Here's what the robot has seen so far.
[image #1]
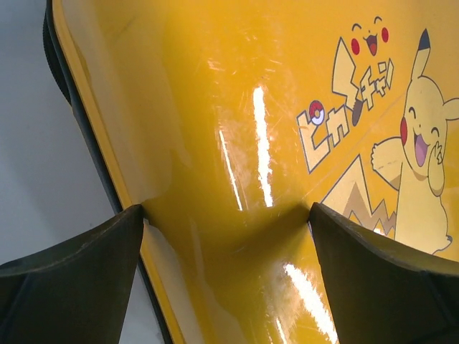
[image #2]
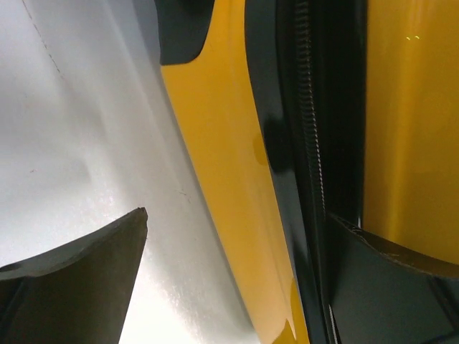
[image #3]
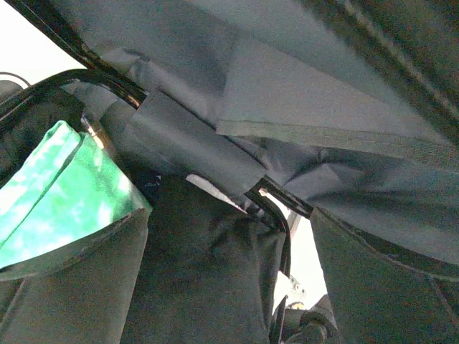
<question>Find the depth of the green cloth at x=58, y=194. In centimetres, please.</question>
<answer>about 25.6 cm</answer>
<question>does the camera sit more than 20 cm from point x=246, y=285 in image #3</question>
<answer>yes</answer>
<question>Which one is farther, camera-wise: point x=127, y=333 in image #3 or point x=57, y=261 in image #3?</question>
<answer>point x=127, y=333 in image #3</answer>
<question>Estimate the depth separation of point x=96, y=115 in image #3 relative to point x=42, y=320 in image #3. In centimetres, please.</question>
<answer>about 29.1 cm</answer>
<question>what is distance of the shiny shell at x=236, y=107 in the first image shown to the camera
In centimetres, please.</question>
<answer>about 12.0 cm</answer>
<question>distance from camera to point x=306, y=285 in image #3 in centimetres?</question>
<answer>about 61.1 cm</answer>
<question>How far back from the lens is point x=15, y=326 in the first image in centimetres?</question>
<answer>about 6.2 cm</answer>
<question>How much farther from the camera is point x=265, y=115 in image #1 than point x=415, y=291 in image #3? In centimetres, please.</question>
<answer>6.7 cm</answer>
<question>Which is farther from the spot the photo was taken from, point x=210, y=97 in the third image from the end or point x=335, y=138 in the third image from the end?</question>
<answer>point x=335, y=138 in the third image from the end</answer>
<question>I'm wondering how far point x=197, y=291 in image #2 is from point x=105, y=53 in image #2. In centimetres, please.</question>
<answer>about 18.9 cm</answer>
